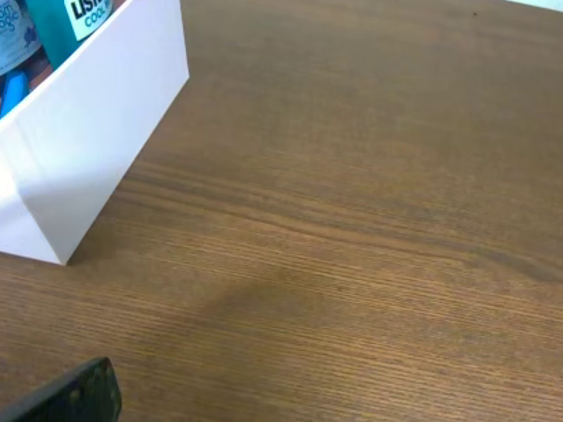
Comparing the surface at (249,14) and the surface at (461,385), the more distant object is the surface at (249,14).
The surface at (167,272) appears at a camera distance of ten inches.
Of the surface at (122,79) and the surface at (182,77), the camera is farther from the surface at (182,77).
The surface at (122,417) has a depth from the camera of eight inches.
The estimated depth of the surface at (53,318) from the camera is nine inches.
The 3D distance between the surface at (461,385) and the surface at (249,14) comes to sixteen inches.
